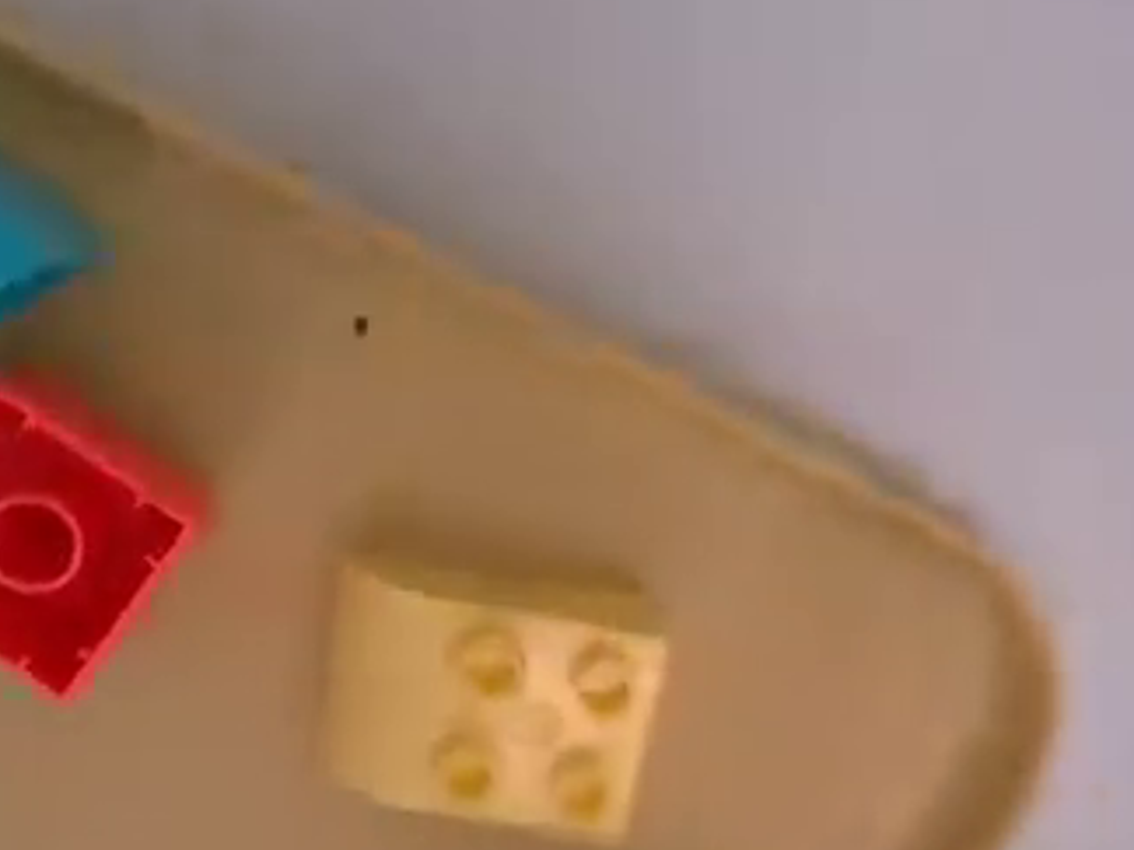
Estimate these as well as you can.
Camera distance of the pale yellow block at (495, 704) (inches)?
8 inches

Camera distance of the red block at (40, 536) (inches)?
7 inches

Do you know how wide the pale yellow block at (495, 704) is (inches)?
2 inches

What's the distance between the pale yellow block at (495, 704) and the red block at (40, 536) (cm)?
7 centimeters

